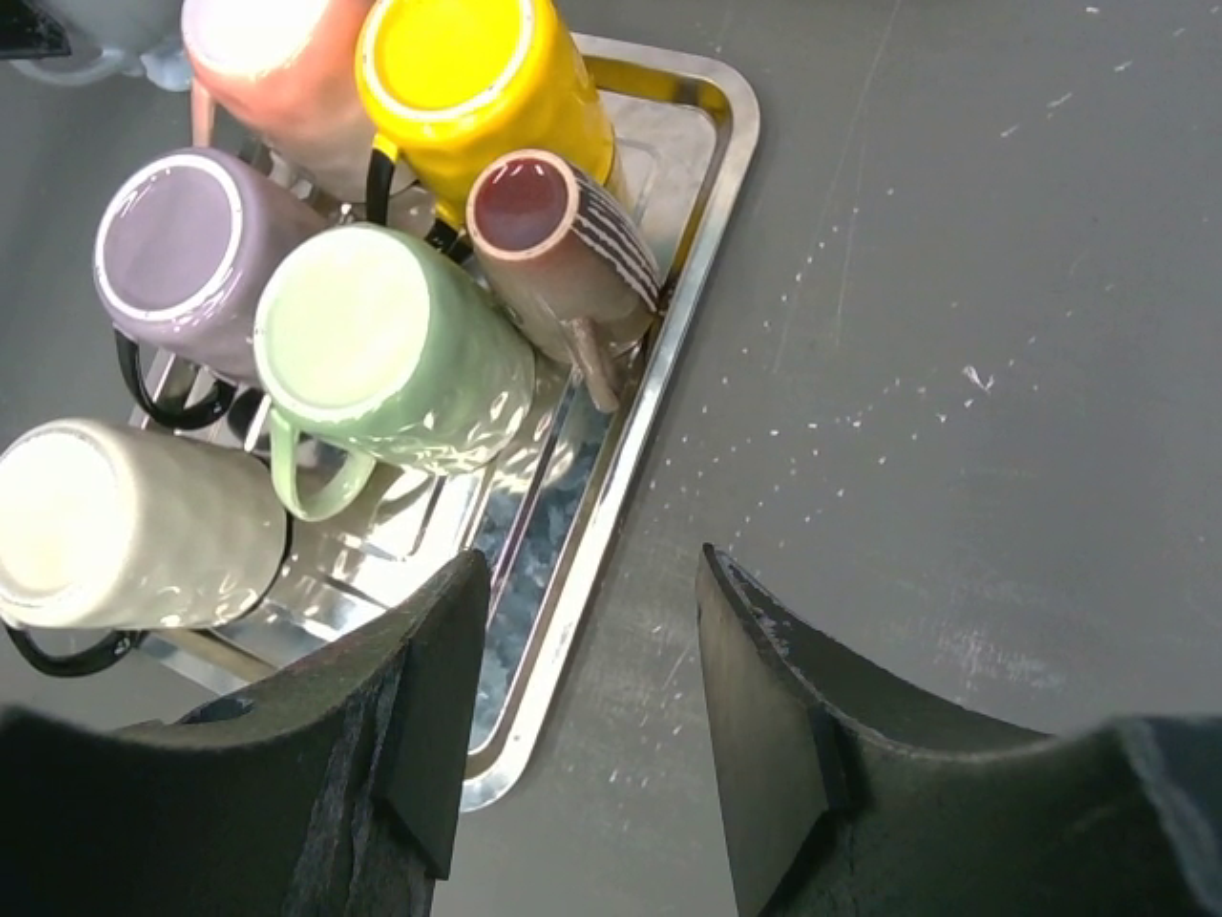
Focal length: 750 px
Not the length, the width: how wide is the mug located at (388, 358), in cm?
About 8.9 cm
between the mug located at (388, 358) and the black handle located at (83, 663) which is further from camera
The black handle
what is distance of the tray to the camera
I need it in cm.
About 33.0 cm
